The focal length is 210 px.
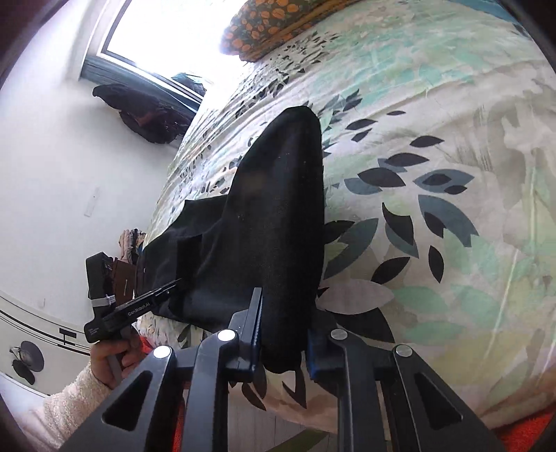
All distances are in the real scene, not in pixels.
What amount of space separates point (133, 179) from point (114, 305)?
238.0cm

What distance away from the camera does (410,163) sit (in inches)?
5.86

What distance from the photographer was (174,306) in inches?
11.38

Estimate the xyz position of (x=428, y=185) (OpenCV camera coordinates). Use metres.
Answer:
(0.113, -0.041, 0.132)

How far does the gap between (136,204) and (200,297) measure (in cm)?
227.2

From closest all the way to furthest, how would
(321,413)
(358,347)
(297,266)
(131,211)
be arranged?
(358,347), (297,266), (321,413), (131,211)

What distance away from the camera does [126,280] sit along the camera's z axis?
52.85 inches

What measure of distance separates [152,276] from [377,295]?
0.50 meters

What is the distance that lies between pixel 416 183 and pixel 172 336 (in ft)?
1.32

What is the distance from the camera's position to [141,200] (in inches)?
78.36

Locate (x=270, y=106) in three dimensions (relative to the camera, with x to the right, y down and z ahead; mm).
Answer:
(-24, -294, 412)

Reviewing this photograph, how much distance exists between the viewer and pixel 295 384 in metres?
0.15

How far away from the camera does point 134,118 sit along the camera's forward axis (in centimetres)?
180.1

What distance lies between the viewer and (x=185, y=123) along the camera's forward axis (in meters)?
2.20

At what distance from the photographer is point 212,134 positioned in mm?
634

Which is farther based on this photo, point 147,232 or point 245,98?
point 147,232

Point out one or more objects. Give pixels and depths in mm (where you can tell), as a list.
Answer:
- bedspread (451, 173): 119 mm
- pants (274, 216)

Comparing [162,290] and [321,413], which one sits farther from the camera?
[162,290]
